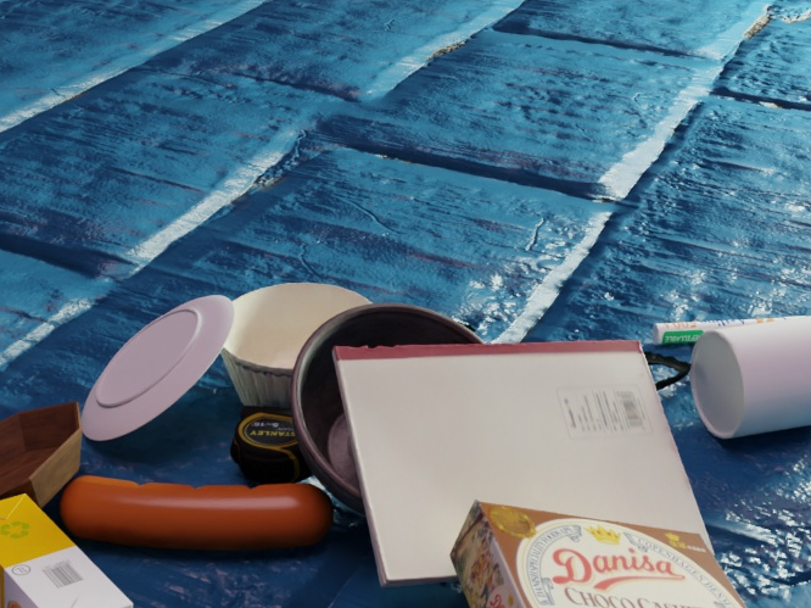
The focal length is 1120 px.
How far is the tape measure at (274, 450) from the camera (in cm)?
72.6
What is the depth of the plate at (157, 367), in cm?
76.4
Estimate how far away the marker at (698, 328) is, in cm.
86.1
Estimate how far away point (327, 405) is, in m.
0.65
